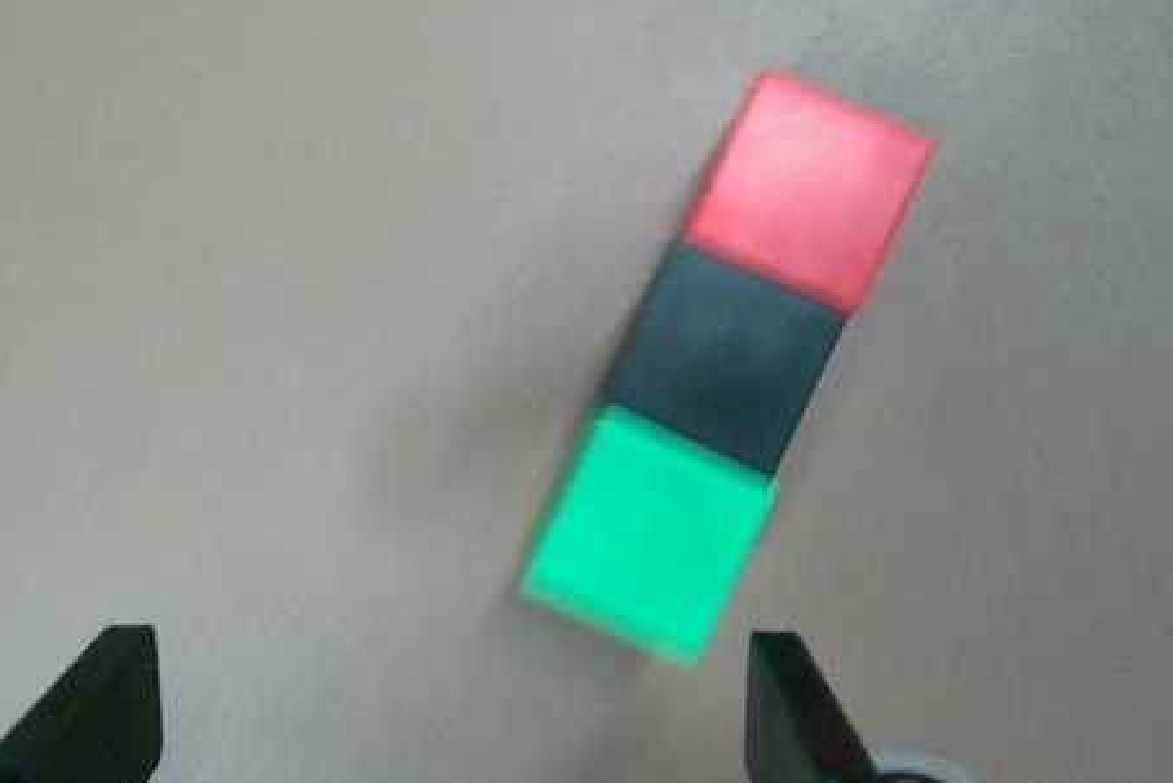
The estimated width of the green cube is 3.7cm.
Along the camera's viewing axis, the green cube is 19.2cm out.
